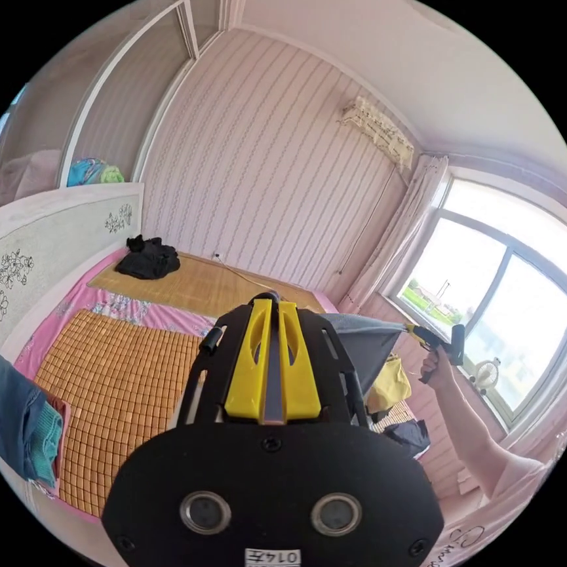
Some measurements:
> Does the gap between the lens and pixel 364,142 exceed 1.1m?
yep
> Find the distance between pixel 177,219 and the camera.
around 1.65m
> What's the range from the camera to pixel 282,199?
around 1.90m
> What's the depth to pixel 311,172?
around 1.83m
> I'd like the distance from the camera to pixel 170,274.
around 1.33m
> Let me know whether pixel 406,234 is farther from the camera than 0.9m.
yep
